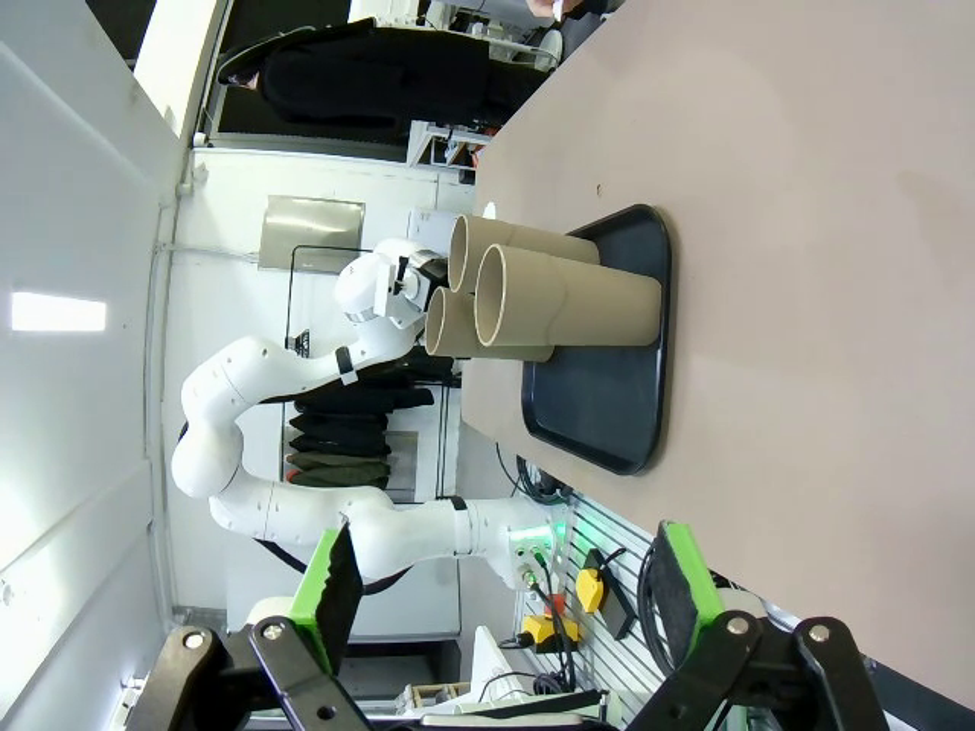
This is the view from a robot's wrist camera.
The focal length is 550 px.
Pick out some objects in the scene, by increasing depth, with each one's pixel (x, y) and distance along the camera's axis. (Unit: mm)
- beige cardboard tube: [523, 297], 428 mm
- beige cardboard tube: [471, 236], 572 mm
- black tray: [602, 407], 592 mm
- beige cardboard tube: [450, 316], 645 mm
- black jacket: [364, 75], 2076 mm

